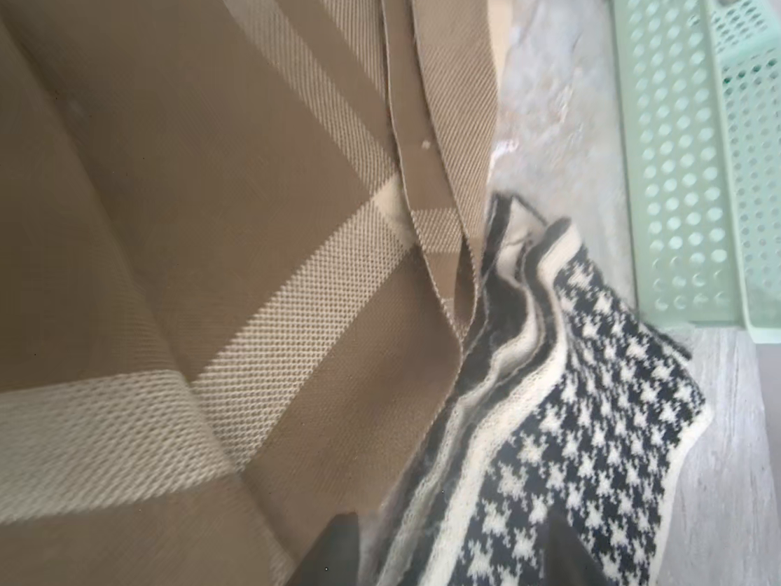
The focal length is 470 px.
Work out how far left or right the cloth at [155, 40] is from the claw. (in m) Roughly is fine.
left: 0.10

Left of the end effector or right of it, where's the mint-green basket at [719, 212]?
right

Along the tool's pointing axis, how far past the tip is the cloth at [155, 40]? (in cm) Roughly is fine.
11

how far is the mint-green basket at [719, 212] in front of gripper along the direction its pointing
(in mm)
253

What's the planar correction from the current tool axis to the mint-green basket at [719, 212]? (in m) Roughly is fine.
right: 0.19 / down: 0.04

